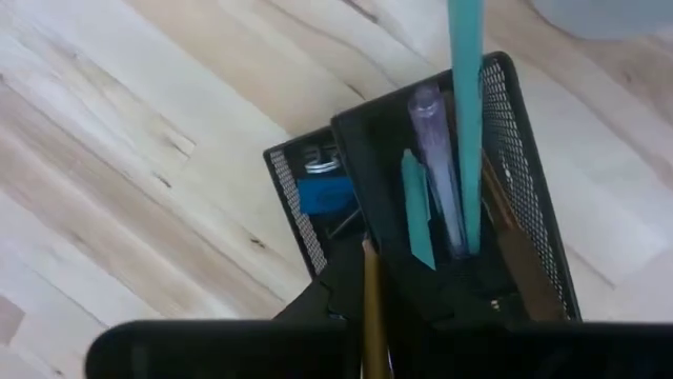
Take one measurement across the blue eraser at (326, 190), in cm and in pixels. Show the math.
Physical size ≈ 2.0 cm
Edge pixels: (325, 178), (328, 214)
Apparent size = √((328 - 325)² + (214 - 178)²) = 36 px
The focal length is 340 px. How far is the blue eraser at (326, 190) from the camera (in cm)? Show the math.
Distance = focal length · physical size / apparent size = 340 · 2.0 / 36 = 18.9 cm
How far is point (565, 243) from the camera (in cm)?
19.3
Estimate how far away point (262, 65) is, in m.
0.20
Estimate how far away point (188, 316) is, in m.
0.25
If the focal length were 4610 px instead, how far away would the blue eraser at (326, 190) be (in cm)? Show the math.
Distance = focal length · physical size / apparent size = 4610 · 2.0 / 36 = 256.1 cm
